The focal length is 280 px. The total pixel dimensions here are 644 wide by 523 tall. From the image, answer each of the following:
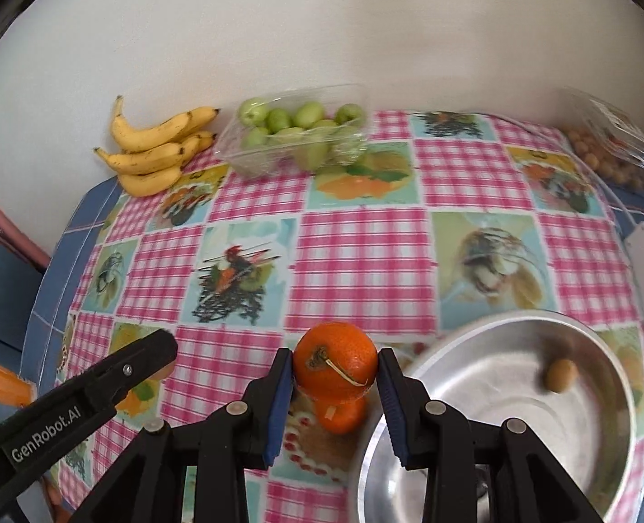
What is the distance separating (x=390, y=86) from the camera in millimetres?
326

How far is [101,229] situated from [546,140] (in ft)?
2.483

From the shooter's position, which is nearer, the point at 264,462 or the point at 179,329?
the point at 264,462

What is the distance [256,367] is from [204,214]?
0.677 ft

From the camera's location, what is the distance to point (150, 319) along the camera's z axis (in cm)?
26.5

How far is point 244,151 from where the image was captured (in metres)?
0.275

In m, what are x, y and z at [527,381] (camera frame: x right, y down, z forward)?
(0.156, 0.088, 0.153)

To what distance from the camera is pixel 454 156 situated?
11.14 inches

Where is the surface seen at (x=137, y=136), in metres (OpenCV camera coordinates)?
(-0.297, -0.208, 0.341)

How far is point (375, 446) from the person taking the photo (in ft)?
0.454

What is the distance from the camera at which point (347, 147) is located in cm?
26.7

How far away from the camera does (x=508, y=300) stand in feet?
0.623

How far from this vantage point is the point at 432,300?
20.8cm

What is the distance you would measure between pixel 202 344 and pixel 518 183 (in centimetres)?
36.9

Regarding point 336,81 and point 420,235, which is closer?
point 420,235

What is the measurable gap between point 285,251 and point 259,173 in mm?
116

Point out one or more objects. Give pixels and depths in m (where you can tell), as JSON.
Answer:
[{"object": "tablecloth", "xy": [360, 245], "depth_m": 0.248}, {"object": "bowl", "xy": [613, 381]}, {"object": "orange", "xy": [336, 359], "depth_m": 0.101}]

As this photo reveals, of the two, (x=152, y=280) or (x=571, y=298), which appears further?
(x=152, y=280)
